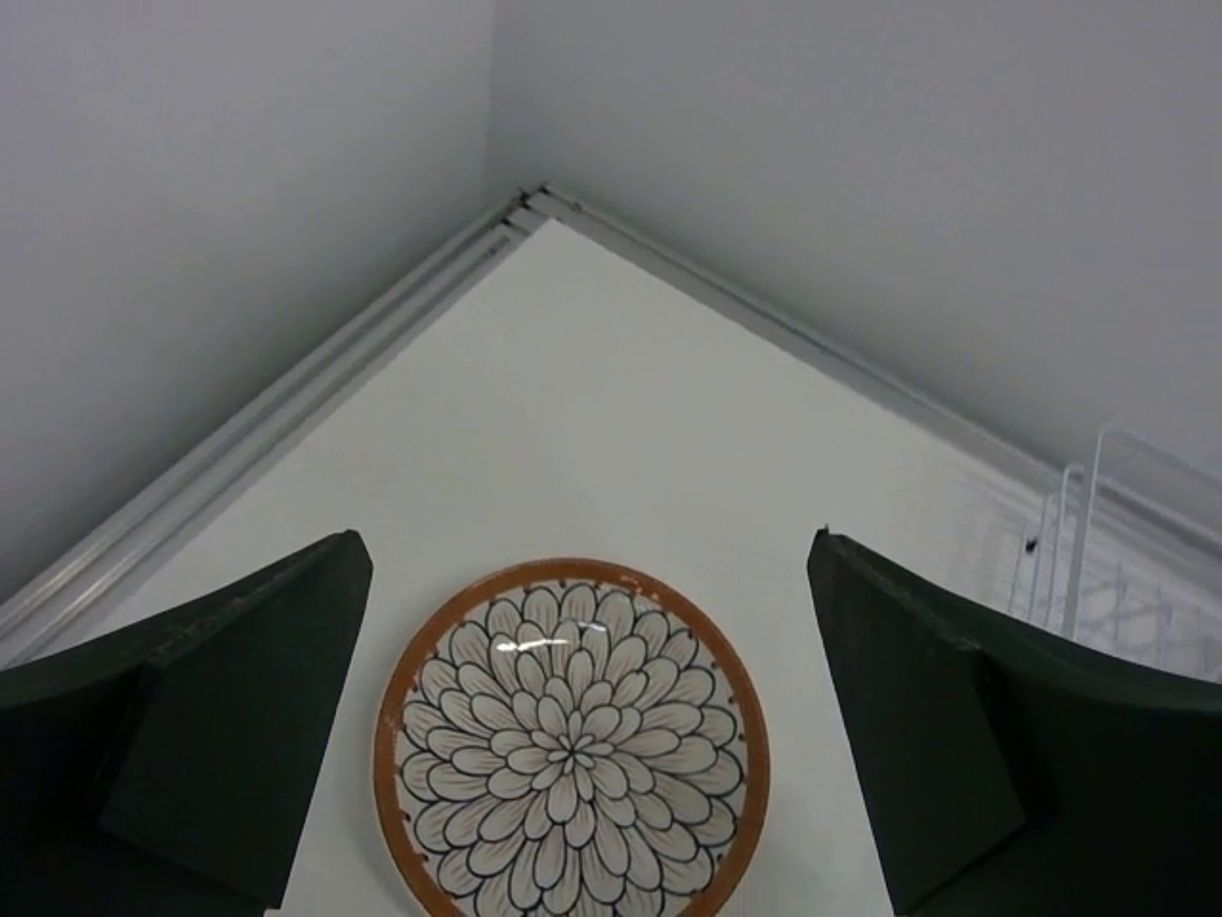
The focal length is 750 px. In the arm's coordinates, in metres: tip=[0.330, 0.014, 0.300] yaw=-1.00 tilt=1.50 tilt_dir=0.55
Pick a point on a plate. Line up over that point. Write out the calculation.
Plate: pixel (575, 747)
Going straight down, the gripper lands at: (469, 819)
Offset right in the image ≈ 0.054 m
Offset up in the image ≈ 0.038 m
Image right, in the arm's axes = (cos(yaw), sin(yaw)) = (cos(-1.00), sin(-1.00)) = (0.540, -0.841)
Image up, in the arm's axes = (-sin(yaw), cos(yaw)) = (0.841, 0.540)
Move = offset right * image right + offset up * image up = 0.054 * (0.540, -0.841) + 0.038 * (0.841, 0.540) = (0.061, -0.025) m
Target = tip + move = (0.330, 0.014) + (0.061, -0.025) = (0.391, -0.011) m
Length of the move = sqrt(0.061^2 + (-0.025)^2) = 0.066 m
Already lined up (within 0.02 m)? 0.066 >= 0.02, so no
